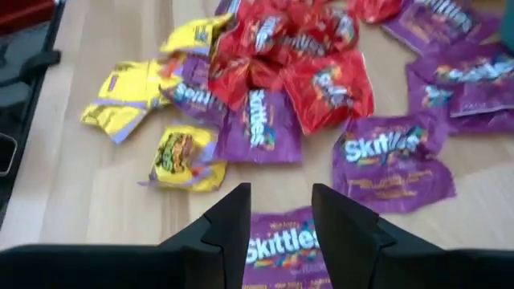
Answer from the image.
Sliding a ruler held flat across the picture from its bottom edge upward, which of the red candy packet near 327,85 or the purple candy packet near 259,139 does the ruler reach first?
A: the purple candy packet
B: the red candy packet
A
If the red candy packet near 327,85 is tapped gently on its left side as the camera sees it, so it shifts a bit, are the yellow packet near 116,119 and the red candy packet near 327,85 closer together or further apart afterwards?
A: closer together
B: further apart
B
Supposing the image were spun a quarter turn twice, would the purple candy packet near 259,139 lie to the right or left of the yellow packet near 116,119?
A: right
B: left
B
